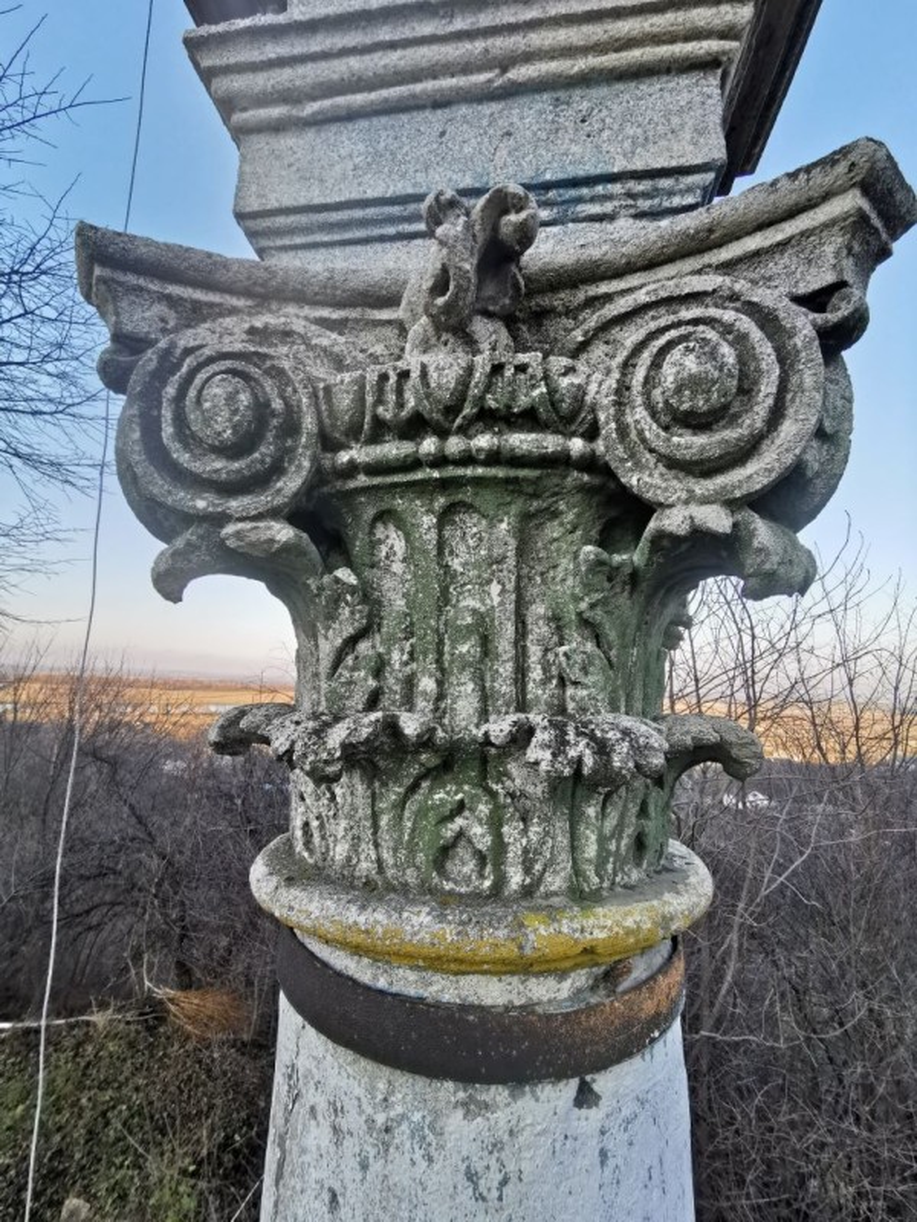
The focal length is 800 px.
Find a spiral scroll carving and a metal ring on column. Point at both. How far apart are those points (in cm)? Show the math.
Spiral scroll carving: pixel (702, 390), depth ~ 56.2 cm
Metal ring on column: pixel (479, 1024), depth ~ 57.2 cm
Difference across the image ~ 47.9 cm
Depth difference = 57.2 - 56.2 = 1.0 cm
Distance = sqrt(difference across the image**2 + depth difference**2) = sqrt(47.9**2 + 1.0**2) = 47.9 cm
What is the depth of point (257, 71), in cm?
80.7
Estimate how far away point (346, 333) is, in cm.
68.4
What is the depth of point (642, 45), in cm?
75.2
